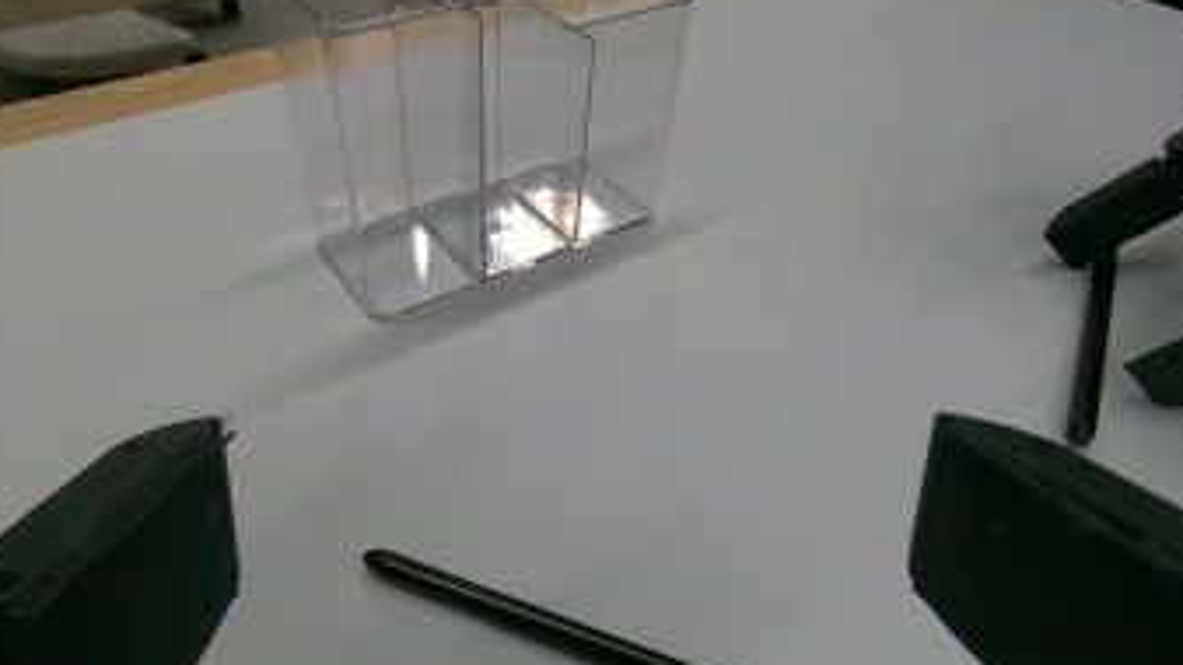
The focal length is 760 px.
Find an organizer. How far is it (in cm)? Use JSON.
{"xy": [481, 96], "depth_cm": 22.4}
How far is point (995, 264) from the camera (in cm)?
29.0
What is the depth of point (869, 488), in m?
0.218
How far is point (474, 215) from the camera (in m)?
0.255
